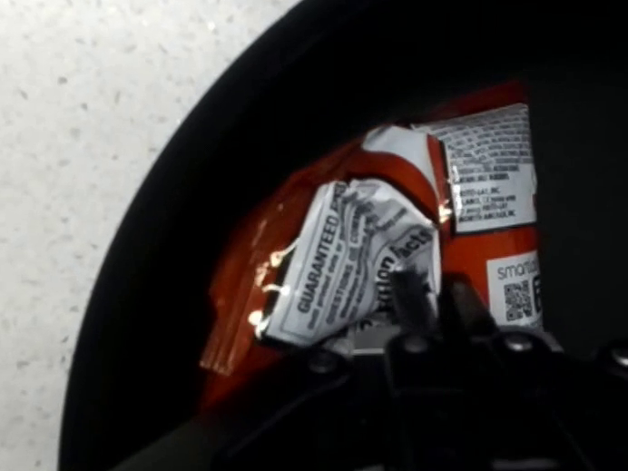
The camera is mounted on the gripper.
### Would the surface at 419,287 be farther from the viewpoint than the surface at 595,253?
Nope.

### Estimate the camera's range to the surface at 365,195.
16.3 cm.

### Tell me the distance from the camera to the surface at 106,53.
19.8 cm.

### Give me the depth of the surface at 353,292.
16.1 cm.

### How far is the surface at 612,262 from where the picture was taken?
21.8 cm.

### Range to the surface at 317,214?
16.0 cm.

### How far is it from the surface at 612,262 over to the surface at 419,287?
9.4 cm.

